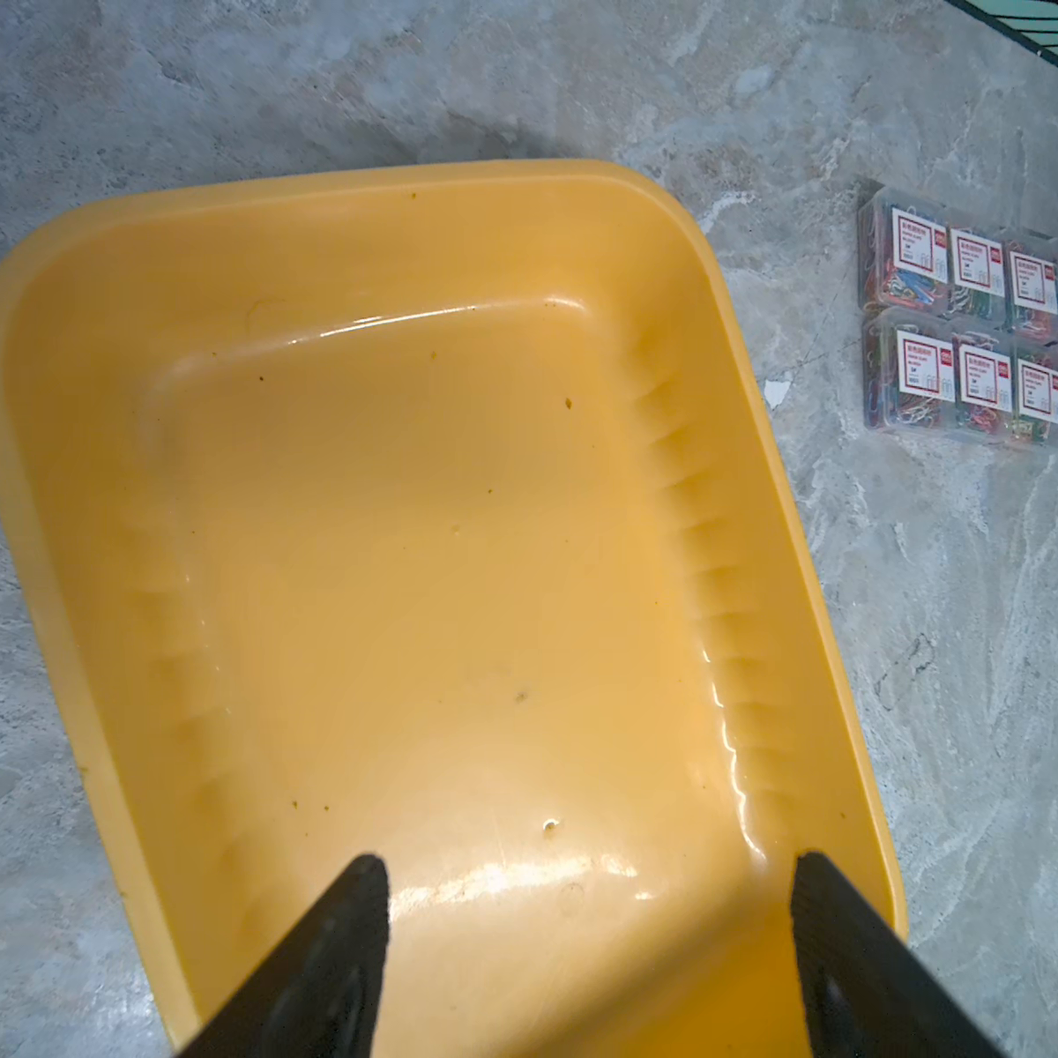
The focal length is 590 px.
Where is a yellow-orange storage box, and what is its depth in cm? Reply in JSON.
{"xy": [391, 551], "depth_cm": 25.6}
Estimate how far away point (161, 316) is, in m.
0.213
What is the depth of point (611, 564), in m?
0.294
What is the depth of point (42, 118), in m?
0.223
